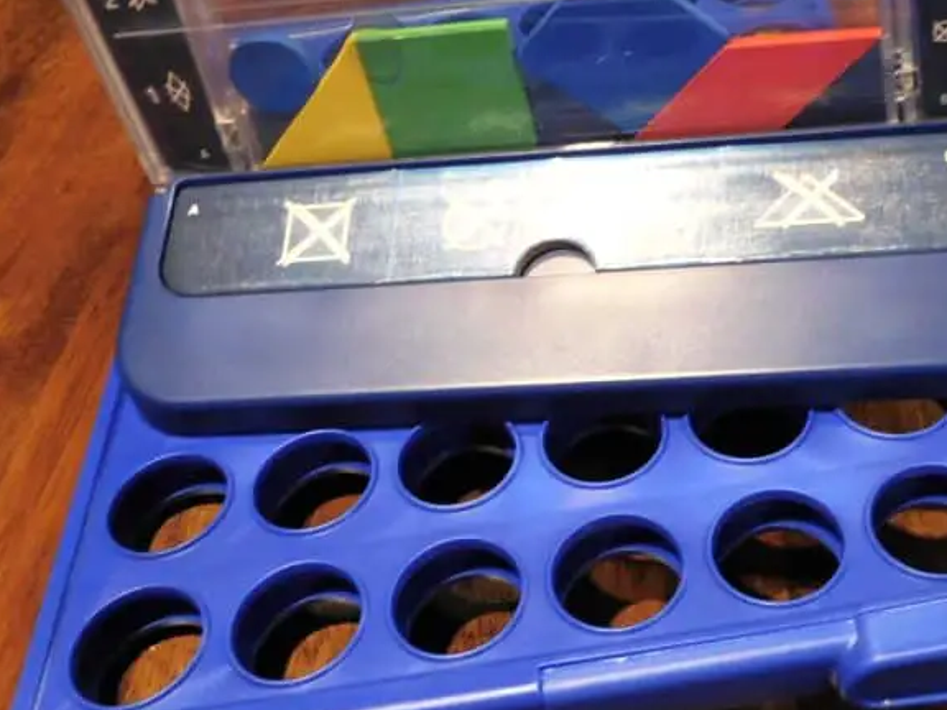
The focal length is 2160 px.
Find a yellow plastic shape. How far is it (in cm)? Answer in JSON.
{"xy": [336, 120], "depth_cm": 46.1}
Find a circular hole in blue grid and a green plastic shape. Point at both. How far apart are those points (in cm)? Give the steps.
Circular hole in blue grid: pixel (937, 523), depth: about 45.3 cm
Green plastic shape: pixel (448, 87), depth: about 45.7 cm
Gap across the image: about 13.8 cm
Depth gap = 45.7 - 45.3 = 0.4 cm
Distance = sqrt(gap across the image^2 + depth gap^2) = sqrt(13.8^2 + 0.4^2) = 13.8 cm
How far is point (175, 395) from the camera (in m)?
0.438
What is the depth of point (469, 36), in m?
0.450
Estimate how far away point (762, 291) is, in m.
0.436
